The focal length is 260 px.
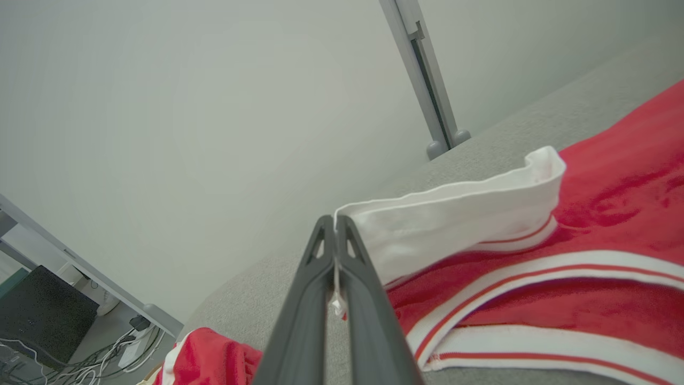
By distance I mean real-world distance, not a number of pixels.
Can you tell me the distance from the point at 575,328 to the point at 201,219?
71.8cm

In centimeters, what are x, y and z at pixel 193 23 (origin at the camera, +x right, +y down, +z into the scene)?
(-27.5, -33.6, 47.1)

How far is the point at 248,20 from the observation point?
481 millimetres

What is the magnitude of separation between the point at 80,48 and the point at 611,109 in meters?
0.810

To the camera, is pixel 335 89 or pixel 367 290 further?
pixel 335 89

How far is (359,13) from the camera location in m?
0.501

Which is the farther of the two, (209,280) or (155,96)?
(209,280)

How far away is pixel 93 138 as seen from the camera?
53.5 cm

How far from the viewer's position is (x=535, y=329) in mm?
139

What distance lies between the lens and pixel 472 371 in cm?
14.2

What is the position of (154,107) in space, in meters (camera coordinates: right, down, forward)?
(-0.386, -0.200, 0.528)

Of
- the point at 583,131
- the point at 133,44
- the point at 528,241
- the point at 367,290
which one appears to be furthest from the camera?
the point at 133,44

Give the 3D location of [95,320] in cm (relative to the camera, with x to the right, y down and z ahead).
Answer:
(-161.7, 76.1, 163.2)

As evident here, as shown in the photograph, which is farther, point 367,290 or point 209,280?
point 209,280

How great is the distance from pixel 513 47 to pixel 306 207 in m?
0.600

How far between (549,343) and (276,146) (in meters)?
0.575

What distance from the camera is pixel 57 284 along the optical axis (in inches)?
60.52

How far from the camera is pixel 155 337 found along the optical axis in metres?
1.111

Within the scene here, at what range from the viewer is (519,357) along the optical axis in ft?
0.441

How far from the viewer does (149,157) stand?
0.574 m

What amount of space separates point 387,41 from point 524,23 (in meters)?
0.295

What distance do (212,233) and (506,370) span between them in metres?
0.700

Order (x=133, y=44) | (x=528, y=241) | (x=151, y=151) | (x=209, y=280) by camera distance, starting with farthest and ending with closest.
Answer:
(x=209, y=280) > (x=151, y=151) > (x=133, y=44) > (x=528, y=241)
